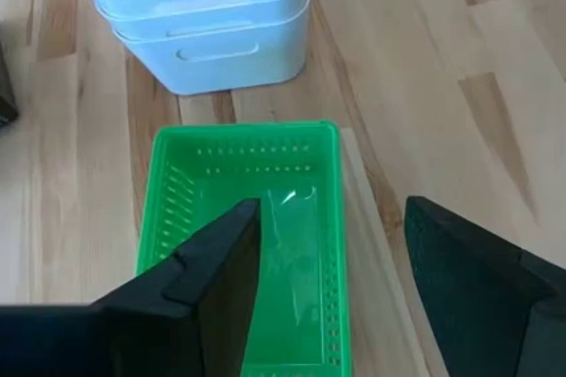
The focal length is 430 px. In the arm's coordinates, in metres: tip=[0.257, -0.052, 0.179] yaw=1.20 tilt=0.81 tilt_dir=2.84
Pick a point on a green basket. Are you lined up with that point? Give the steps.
Green basket: pixel (294, 244)
Spot straight below the gripper: (338, 288)
Gap right in the image ≈ -0.029 m
Gap up in the image ≈ 0.038 m
Image right, in the arm's axes = (cos(yaw), sin(yaw)) = (cos(1.20), sin(1.20)) = (0.362, 0.932)
Image up, in the arm's axes = (-sin(yaw), cos(yaw)) = (-0.932, 0.362)
Move = gap right · image right + gap up · image up = -0.029 · (0.362, 0.932) + 0.038 · (-0.932, 0.362) = (-0.046, -0.013) m
Goal = tip + move = (0.257, -0.052) + (-0.046, -0.013) = (0.211, -0.065) m
Length of the move = √((-0.046)² + (-0.013)²) = 0.048 m
Lined up (within 0.02 m)? 0.048 ≥ 0.02, so no
